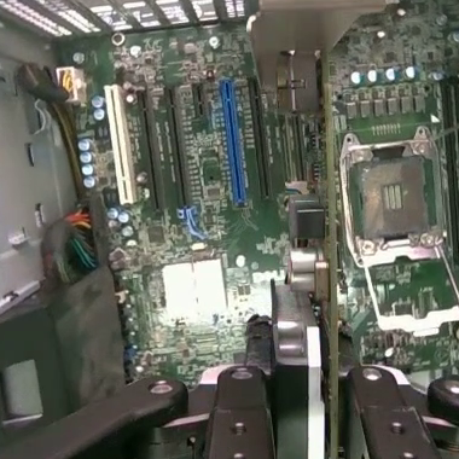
> Does the CPU socket fall inside the left half of the frame?
no
> If you covered the left half of this photo with your hand, would most of the CPU socket still be visible?
yes
